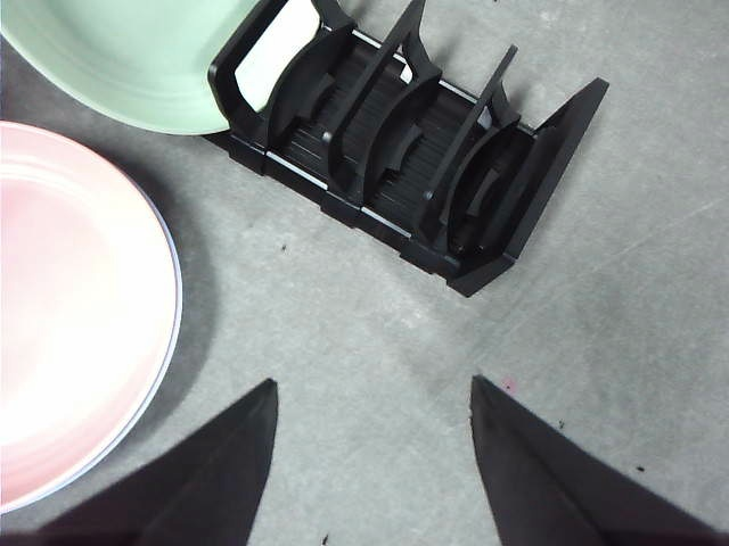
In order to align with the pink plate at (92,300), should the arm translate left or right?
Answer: Confirmed: left.
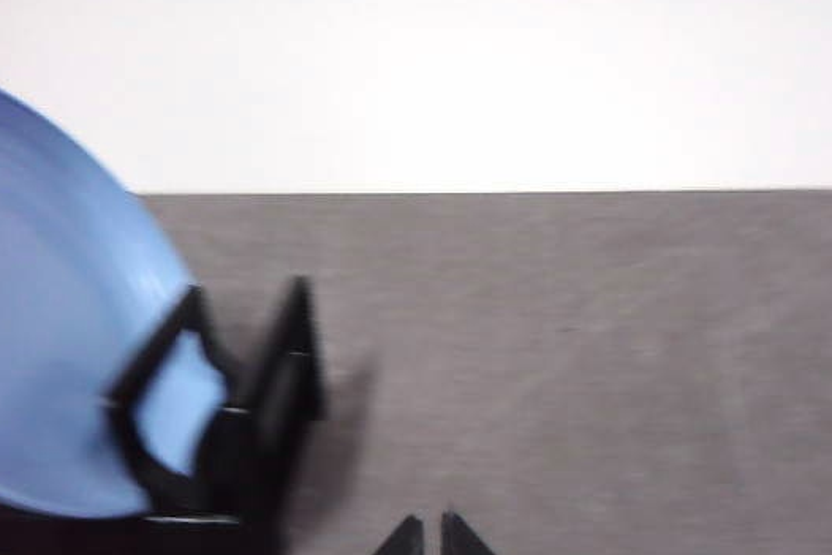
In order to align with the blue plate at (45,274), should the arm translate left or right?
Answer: Confirmed: left.
